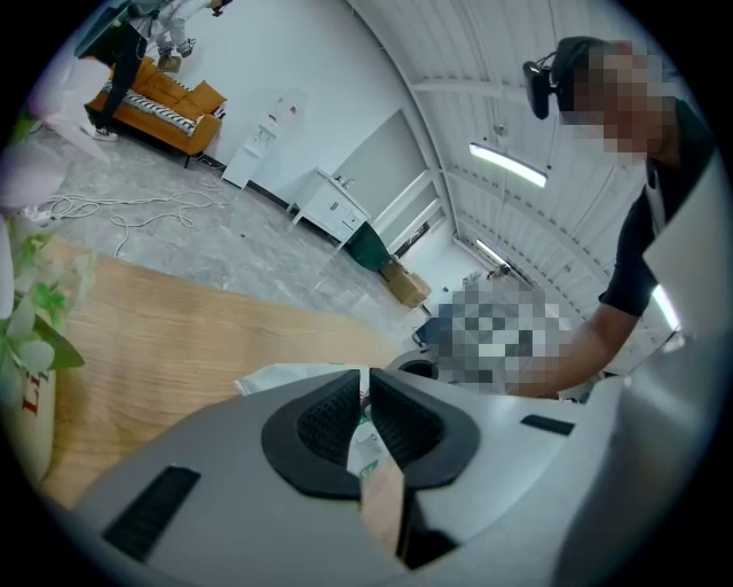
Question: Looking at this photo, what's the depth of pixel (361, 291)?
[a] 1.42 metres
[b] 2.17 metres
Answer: b

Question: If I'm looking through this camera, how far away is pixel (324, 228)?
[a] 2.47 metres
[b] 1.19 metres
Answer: a

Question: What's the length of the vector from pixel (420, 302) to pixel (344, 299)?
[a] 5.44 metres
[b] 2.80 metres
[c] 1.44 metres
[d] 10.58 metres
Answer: b

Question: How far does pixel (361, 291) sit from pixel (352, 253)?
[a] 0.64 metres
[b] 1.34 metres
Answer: b

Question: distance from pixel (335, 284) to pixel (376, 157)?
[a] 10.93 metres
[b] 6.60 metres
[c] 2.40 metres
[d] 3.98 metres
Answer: c

